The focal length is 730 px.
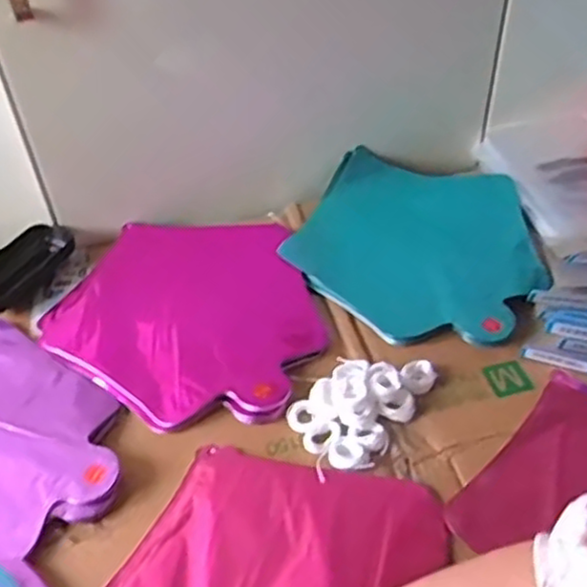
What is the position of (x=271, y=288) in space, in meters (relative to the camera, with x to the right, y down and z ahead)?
(-0.020, -0.004, 0.678)

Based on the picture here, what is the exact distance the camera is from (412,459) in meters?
0.56

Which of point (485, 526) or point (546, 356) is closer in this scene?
point (485, 526)

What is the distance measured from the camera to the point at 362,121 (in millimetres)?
826

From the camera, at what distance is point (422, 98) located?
836mm

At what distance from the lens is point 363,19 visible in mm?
772

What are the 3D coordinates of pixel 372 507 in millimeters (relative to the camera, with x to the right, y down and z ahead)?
(56, 151, 508)

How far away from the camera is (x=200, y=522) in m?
0.50

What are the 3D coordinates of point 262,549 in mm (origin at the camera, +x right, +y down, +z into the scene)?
(-21, 172, 484)

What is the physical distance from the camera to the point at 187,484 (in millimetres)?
529

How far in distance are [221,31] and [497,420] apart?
423 millimetres

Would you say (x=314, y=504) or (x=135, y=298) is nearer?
(x=314, y=504)

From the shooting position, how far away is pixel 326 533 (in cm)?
49.0

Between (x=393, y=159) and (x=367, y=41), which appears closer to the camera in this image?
(x=367, y=41)

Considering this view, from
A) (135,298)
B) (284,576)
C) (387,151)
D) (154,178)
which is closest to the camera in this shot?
(284,576)

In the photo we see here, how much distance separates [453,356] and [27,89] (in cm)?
43.1

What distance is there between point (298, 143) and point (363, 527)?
17.61 inches

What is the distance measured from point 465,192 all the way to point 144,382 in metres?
0.40

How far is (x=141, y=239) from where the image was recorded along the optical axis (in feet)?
2.40

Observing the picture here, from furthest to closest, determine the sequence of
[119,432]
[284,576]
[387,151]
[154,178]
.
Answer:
1. [387,151]
2. [154,178]
3. [119,432]
4. [284,576]

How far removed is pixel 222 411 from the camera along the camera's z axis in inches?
22.91

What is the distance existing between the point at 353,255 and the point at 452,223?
0.11 meters

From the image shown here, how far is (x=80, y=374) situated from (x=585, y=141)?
0.62 m
